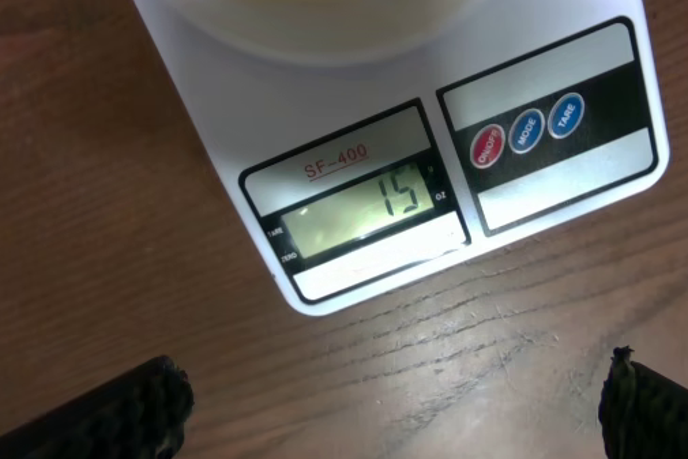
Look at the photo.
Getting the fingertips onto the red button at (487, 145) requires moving 31 mm to the right, 32 mm up and 80 mm forward.
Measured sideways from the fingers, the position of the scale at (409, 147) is 5 mm to the right.
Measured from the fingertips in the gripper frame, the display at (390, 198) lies 2 mm to the left, 14 mm up and 76 mm forward.
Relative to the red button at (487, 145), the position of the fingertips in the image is lower.
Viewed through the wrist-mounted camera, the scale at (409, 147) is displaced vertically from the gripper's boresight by 31 mm up.
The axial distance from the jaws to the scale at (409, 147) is 78 mm.
